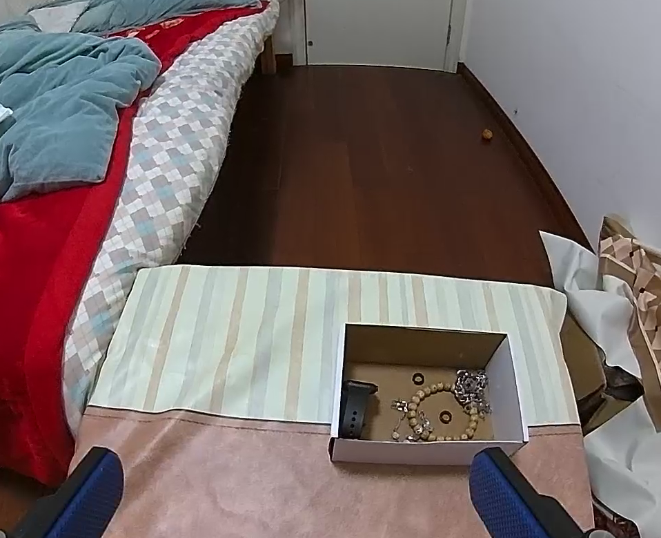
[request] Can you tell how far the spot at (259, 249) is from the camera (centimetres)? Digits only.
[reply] 120.5
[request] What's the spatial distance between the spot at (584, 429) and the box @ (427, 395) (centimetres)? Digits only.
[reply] 58.7
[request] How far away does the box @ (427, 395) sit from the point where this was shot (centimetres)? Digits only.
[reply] 43.2
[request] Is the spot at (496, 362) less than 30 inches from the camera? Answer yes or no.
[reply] Yes.
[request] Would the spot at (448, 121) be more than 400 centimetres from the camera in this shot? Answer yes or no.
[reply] No.
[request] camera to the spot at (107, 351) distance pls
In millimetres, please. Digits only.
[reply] 456
